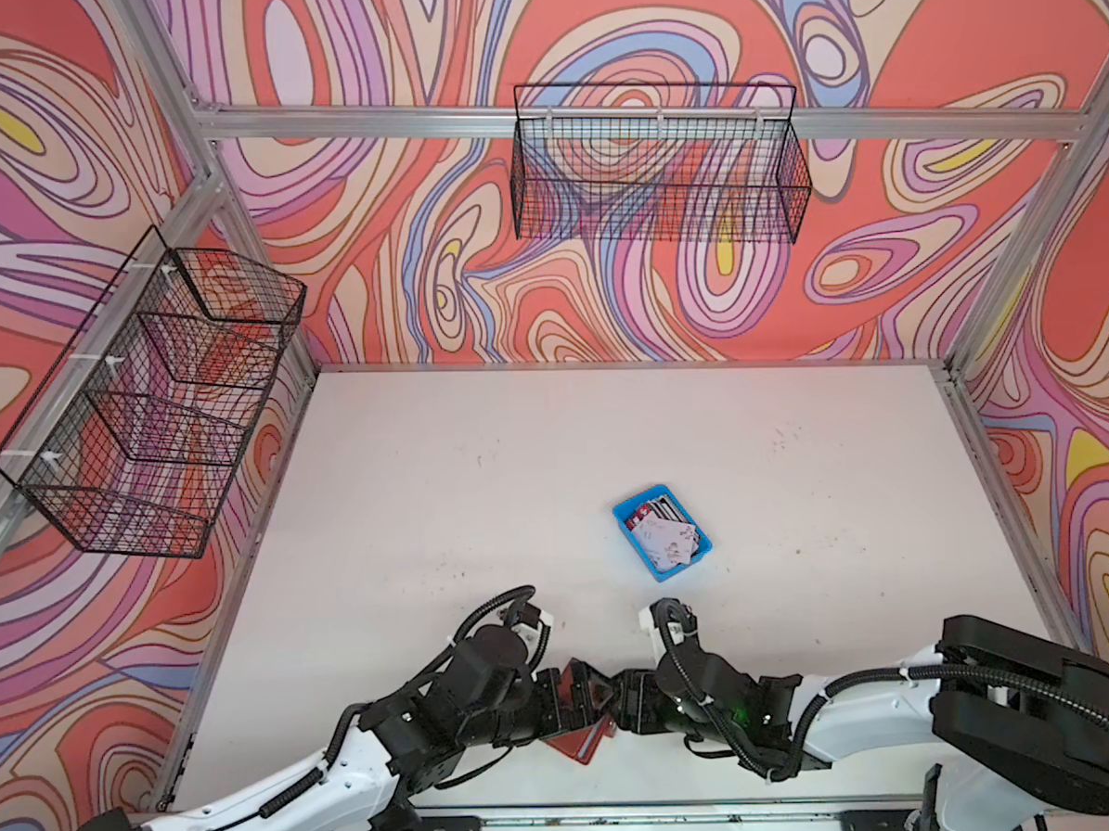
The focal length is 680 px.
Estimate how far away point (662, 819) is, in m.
0.781
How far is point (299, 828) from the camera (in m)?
0.507
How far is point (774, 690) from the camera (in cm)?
68.0
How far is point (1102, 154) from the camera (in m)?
0.940
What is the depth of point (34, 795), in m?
0.659
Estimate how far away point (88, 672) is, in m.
0.738
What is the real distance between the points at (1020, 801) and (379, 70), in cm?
105.5
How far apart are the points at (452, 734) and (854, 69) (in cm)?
94.5
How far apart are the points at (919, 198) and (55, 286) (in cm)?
112.5
